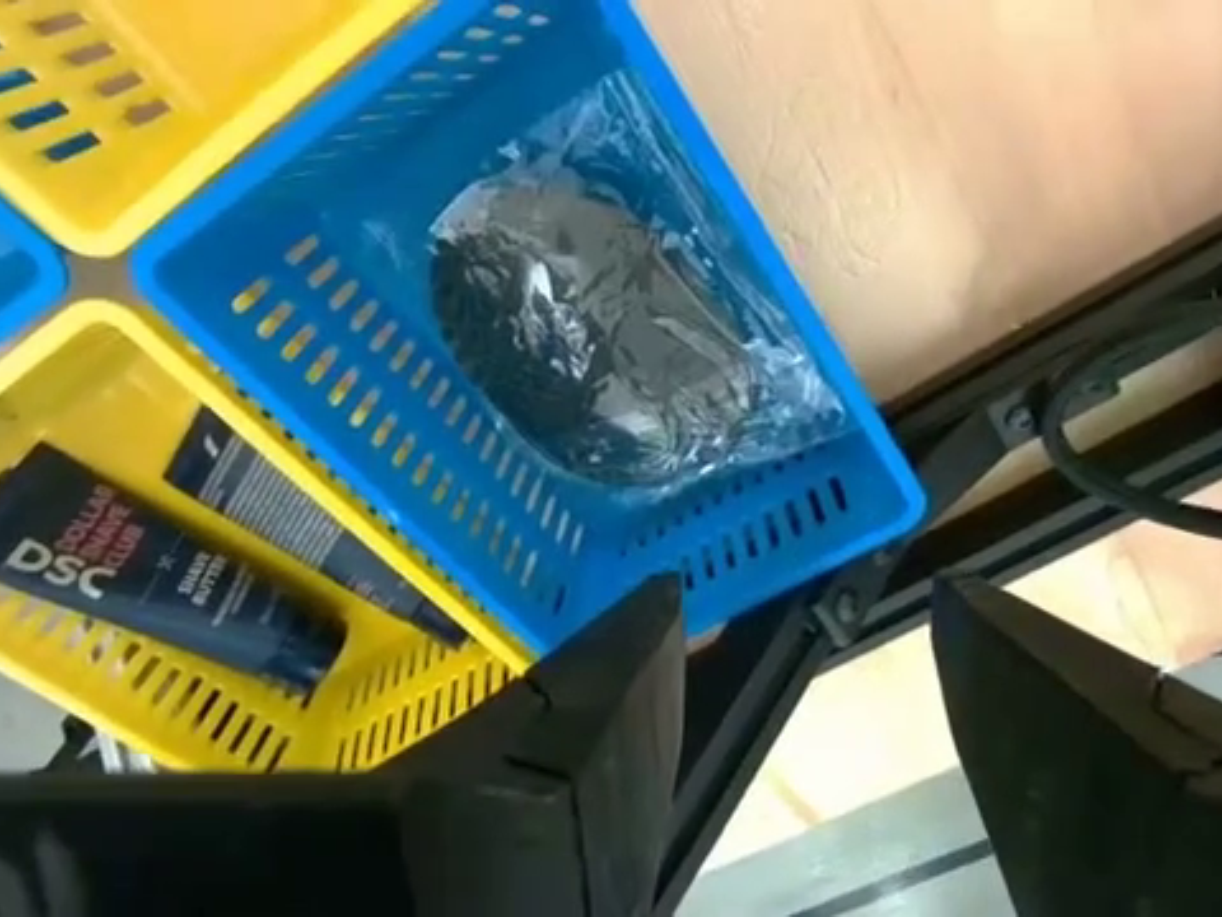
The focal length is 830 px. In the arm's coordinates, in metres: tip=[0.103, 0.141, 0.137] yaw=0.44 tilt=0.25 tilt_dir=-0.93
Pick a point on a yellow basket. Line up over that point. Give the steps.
Yellow basket: at (62, 689)
Going straight down, the gripper lands at: (747, 271)
Offset right in the picture ≈ -0.189 m
Offset up in the picture ≈ -0.100 m
Picture right, in the arm's axes = (cos(yaw), sin(yaw)) = (cos(0.44), sin(0.44)) = (0.905, 0.426)
Picture up, in the arm's axes = (-sin(yaw), cos(yaw)) = (-0.426, 0.905)
Move = offset right × picture right + offset up × picture up = -0.189 × (0.905, 0.426) + (-0.100) × (-0.426, 0.905) = (-0.128, -0.171) m
New position = tip + move = (0.103, 0.141) + (-0.128, -0.171) = (-0.025, -0.030) m
Distance to move = √((-0.128)² + (-0.171)²) = 0.214 m
Already lined up (within 0.02 m)? 0.214 ≥ 0.02, so no
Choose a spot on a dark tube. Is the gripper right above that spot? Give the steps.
Dark tube: at (151, 592)
Going straight down, the gripper lands at: (747, 271)
Offset right in the picture ≈ -0.173 m
Offset up in the picture ≈ -0.088 m
Picture right, in the arm's axes = (cos(yaw), sin(yaw)) = (cos(0.44), sin(0.44)) = (0.905, 0.426)
Picture up, in the arm's axes = (-sin(yaw), cos(yaw)) = (-0.426, 0.905)
Move = offset right × picture right + offset up × picture up = -0.173 × (0.905, 0.426) + (-0.088) × (-0.426, 0.905) = (-0.119, -0.153) m
New position = tip + move = (0.103, 0.141) + (-0.119, -0.153) = (-0.016, -0.012) m
Distance to move = √((-0.119)² + (-0.153)²) = 0.194 m
Lined up (within 0.02 m)? 0.194 ≥ 0.02, so no
